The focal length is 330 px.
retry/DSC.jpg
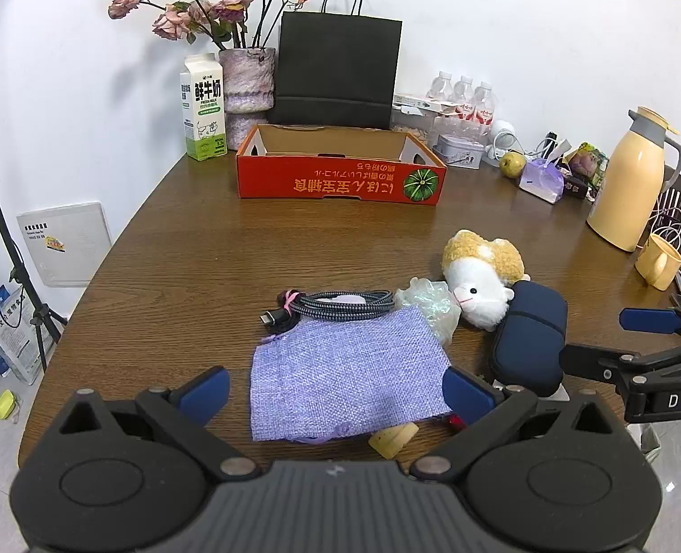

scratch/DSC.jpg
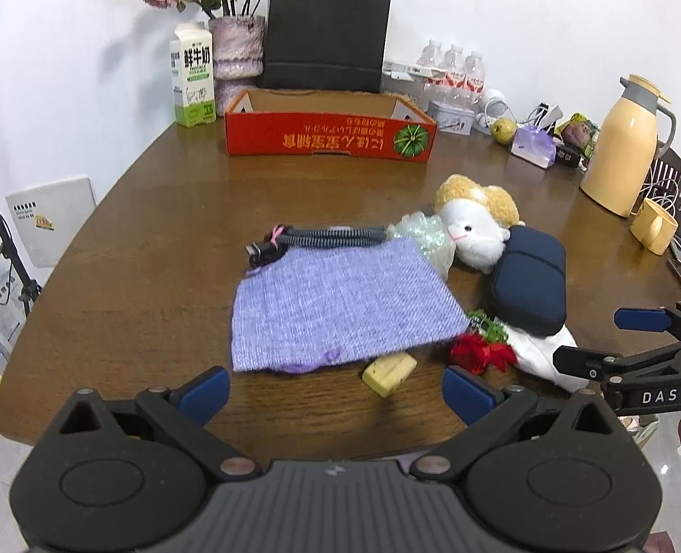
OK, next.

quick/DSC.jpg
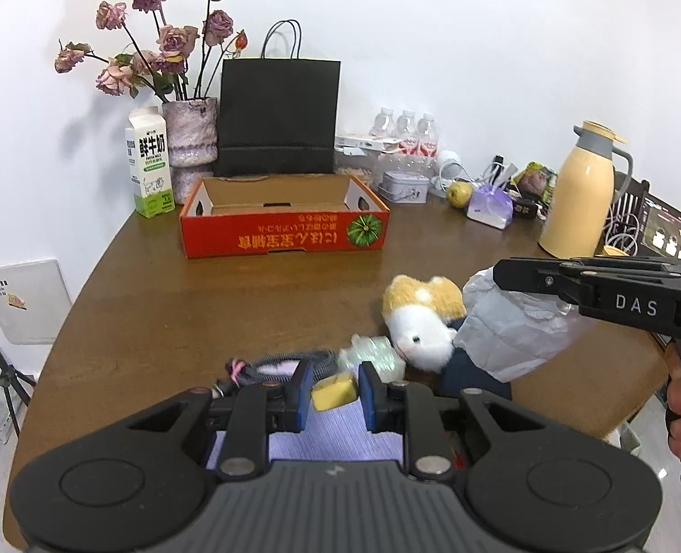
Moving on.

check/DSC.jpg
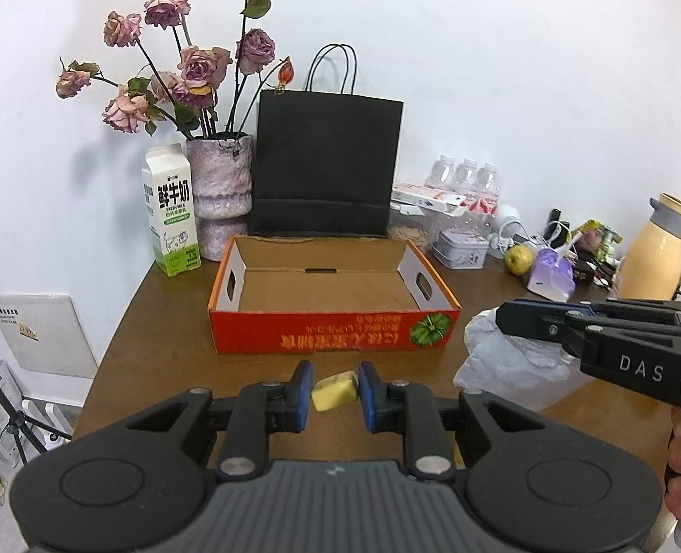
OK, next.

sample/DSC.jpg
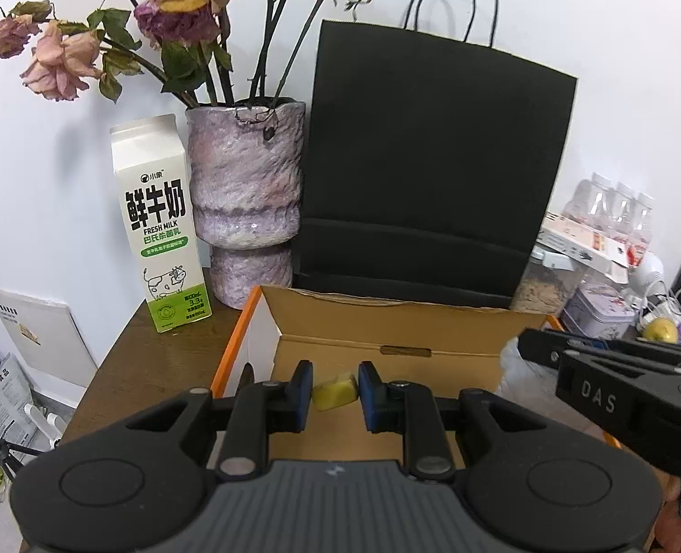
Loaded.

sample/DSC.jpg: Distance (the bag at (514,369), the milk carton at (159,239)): 327 mm
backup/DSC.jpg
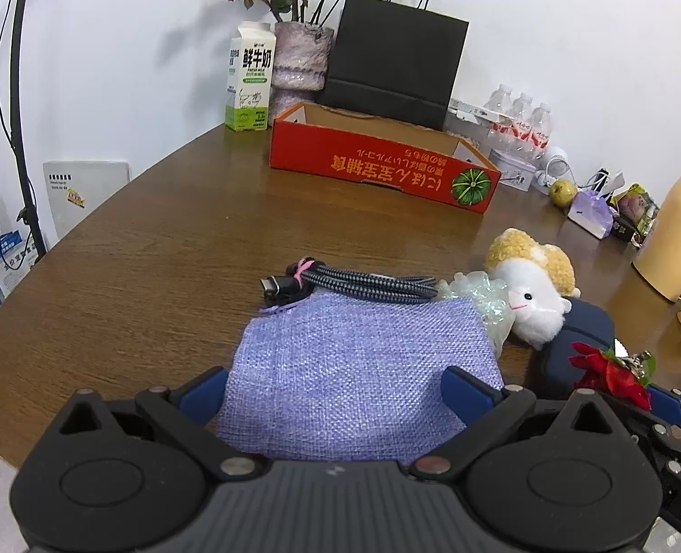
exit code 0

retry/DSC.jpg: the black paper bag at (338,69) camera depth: 612 mm
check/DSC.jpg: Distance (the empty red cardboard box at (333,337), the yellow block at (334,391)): 294 mm
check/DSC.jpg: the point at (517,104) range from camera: 659 mm
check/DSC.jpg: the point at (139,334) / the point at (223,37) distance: 569 mm
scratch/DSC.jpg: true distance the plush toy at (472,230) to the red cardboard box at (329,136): 287 mm
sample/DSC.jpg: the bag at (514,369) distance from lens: 188 mm
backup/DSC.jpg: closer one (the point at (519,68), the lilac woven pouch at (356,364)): the lilac woven pouch at (356,364)
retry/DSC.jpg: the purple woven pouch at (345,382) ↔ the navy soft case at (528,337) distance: 172 mm
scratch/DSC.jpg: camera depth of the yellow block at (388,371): 203 mm
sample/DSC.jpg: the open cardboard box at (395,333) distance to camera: 351 mm
